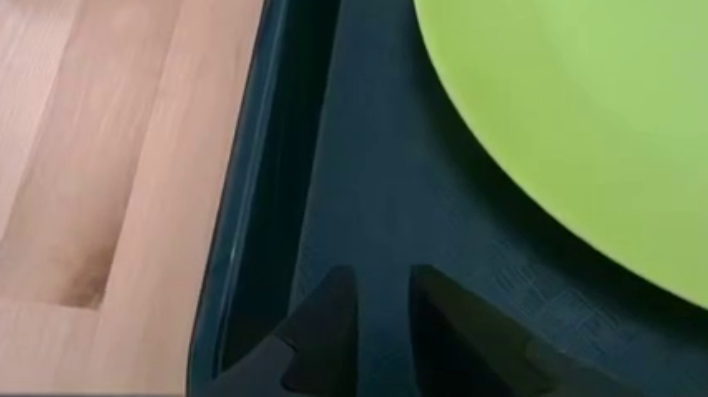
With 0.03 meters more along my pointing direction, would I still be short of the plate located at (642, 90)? Yep.
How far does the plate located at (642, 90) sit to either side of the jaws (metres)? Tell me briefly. 0.078 meters to the right.
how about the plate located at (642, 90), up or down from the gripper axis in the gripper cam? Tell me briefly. Shift up.
